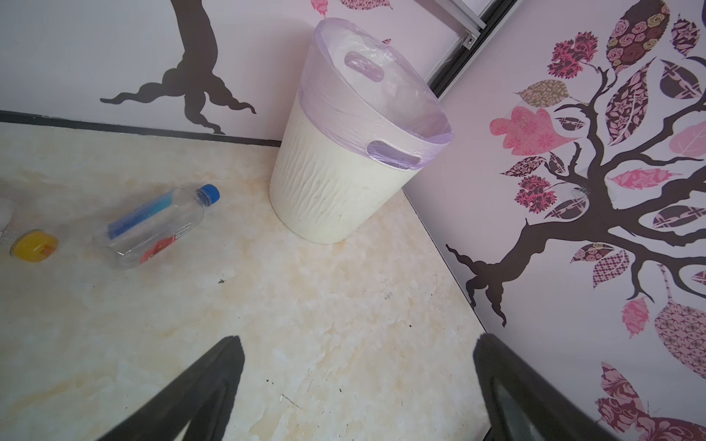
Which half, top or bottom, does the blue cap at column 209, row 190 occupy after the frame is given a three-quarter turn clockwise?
bottom
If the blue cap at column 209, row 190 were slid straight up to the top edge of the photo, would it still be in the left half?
yes
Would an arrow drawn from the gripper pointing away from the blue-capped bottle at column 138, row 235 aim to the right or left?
right
